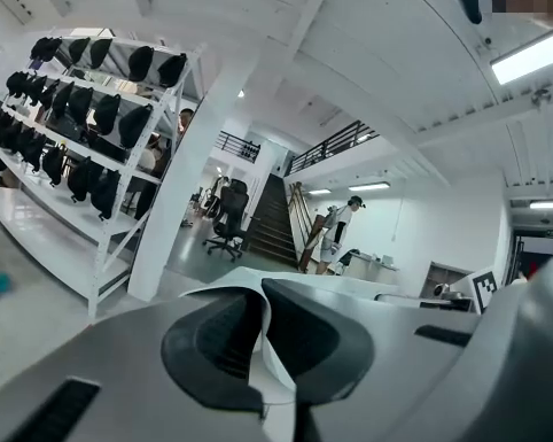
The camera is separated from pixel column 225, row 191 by 2422 millimetres.
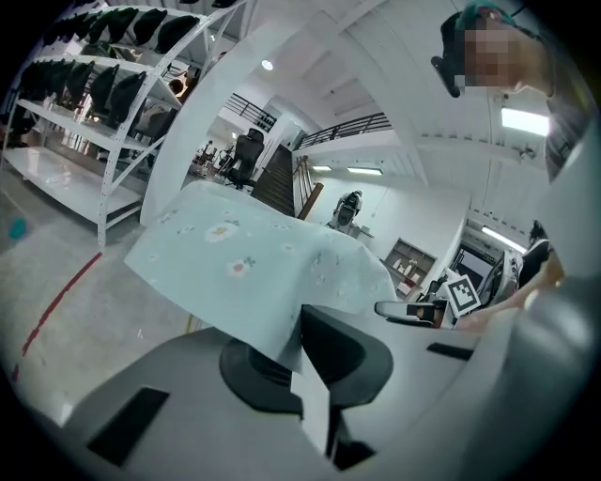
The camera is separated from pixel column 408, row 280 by 2123 millimetres.
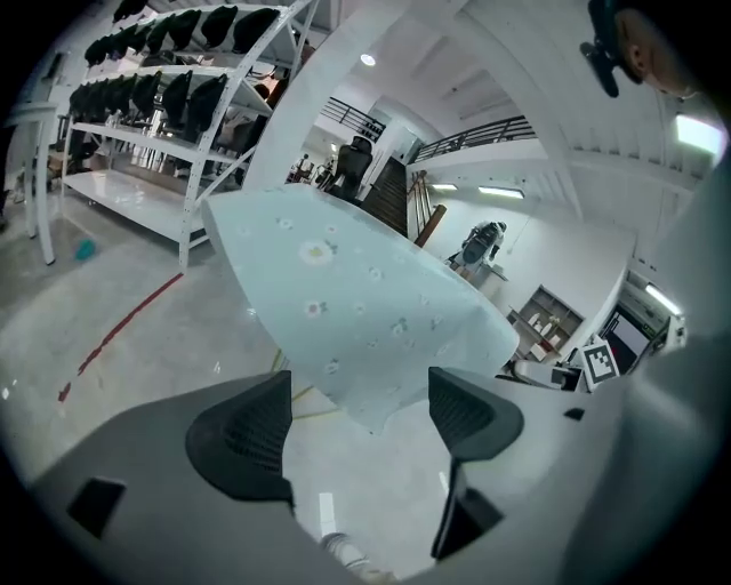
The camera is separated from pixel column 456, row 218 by 4382 millimetres.
